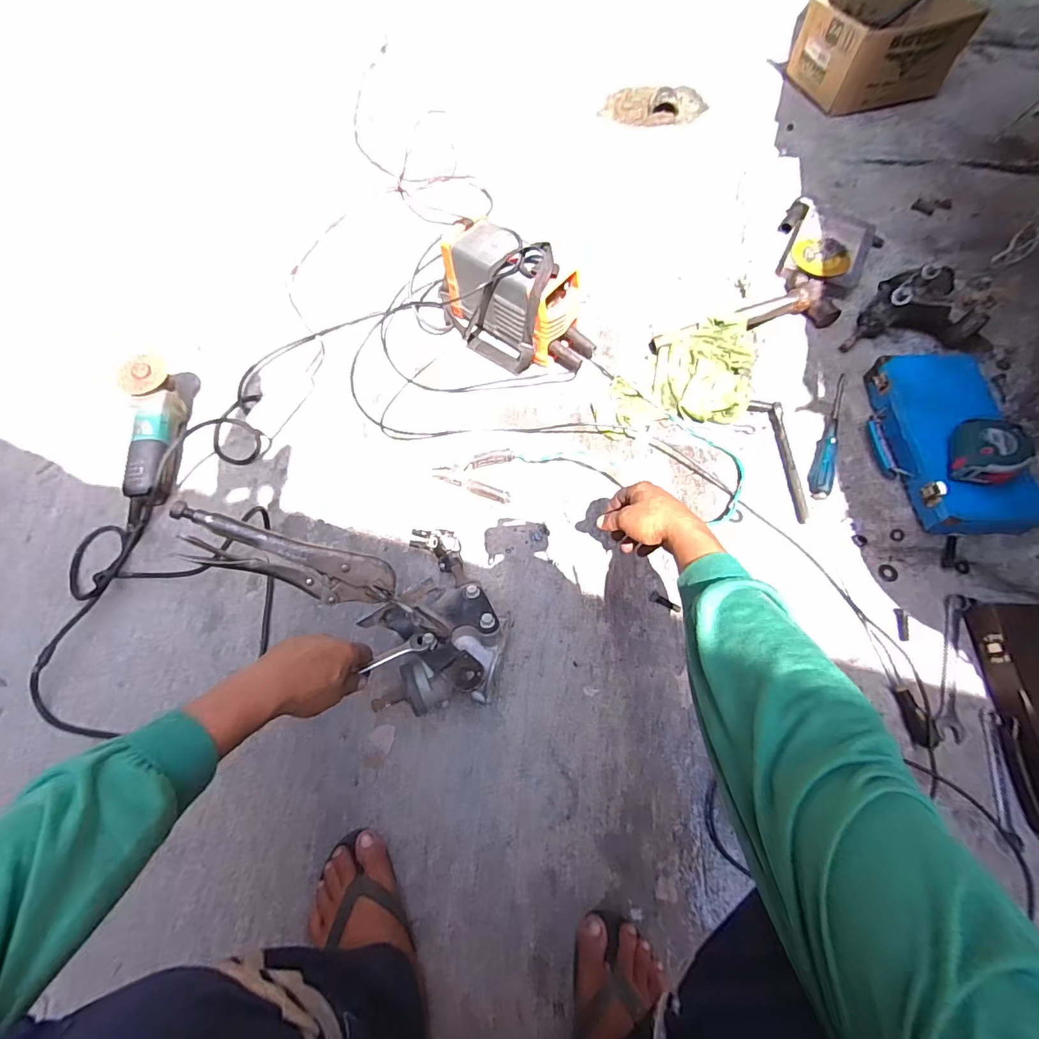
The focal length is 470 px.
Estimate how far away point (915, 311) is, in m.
0.783
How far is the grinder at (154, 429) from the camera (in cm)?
81.9
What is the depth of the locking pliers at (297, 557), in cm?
47.3
